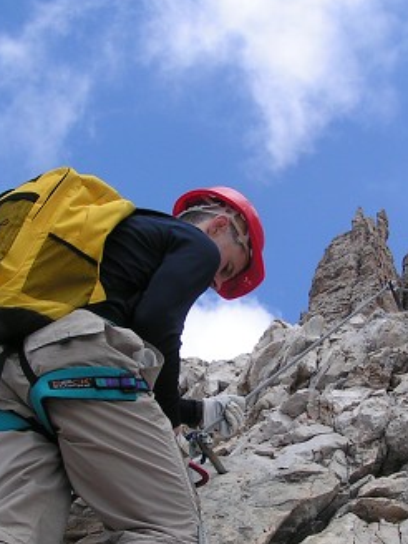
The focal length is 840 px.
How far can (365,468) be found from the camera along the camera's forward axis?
8549 mm

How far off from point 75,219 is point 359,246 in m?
33.4

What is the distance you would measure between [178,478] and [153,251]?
5.82ft

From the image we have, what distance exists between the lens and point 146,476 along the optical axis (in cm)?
568

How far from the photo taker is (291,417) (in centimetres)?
1100

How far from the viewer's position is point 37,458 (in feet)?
18.8

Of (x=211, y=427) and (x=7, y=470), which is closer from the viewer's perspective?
(x=7, y=470)

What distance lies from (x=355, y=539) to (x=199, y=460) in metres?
2.92

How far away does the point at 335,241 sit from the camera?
131 feet

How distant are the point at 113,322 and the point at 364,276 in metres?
31.0

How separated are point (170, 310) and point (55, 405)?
1115 millimetres

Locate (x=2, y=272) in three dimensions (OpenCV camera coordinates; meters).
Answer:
(-1.39, 0.01, 6.00)

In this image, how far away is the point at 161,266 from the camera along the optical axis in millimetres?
6427

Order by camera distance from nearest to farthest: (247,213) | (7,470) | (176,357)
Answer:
1. (7,470)
2. (176,357)
3. (247,213)

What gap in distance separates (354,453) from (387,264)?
31304 mm

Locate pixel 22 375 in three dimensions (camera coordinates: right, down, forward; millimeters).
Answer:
(-1249, 718, 5874)

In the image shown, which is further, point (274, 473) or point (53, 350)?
point (274, 473)

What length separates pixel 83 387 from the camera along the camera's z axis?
224 inches

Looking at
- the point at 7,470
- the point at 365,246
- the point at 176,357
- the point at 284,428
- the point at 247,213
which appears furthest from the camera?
the point at 365,246

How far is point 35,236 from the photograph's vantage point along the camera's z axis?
19.8 ft

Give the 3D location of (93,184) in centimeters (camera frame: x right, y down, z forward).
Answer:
(-85, -67, 676)

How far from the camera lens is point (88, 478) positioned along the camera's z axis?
18.6 feet
